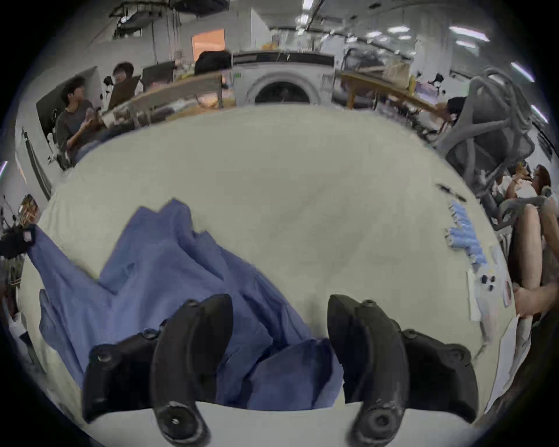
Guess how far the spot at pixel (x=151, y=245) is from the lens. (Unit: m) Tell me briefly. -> Maybe 0.19 m.
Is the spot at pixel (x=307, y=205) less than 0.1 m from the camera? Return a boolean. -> False
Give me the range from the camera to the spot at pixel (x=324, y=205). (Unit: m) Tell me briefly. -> Depth: 0.21 m.
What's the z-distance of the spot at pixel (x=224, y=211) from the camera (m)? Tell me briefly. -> Approximately 0.20 m.
